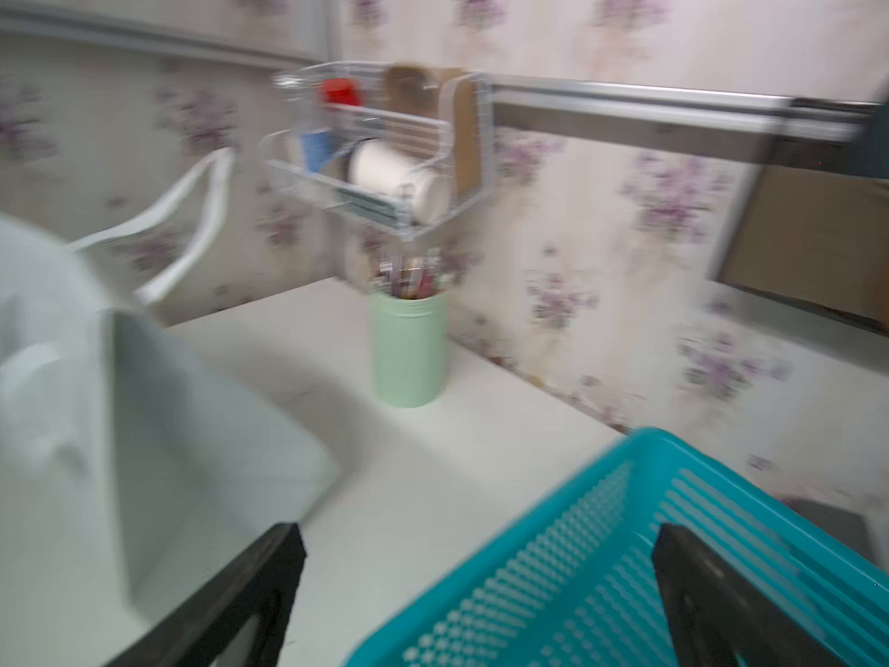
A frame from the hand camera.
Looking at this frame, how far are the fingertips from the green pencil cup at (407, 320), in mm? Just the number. 378
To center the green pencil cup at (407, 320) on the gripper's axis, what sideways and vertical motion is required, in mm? left 82 / down 106
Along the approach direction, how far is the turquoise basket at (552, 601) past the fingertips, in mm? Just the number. 136
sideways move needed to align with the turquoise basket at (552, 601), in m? right 0.069
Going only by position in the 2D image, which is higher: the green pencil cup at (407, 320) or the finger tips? the green pencil cup at (407, 320)
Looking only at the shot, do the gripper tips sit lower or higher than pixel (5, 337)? lower
